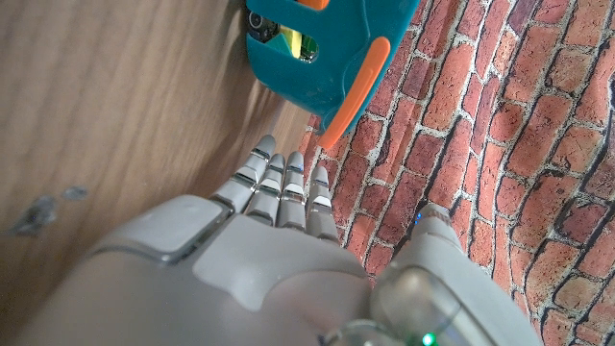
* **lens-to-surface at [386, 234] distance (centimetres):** 56.1
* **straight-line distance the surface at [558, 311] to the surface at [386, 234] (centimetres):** 45.4
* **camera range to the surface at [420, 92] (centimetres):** 49.6
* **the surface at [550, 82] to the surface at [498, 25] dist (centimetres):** 17.1
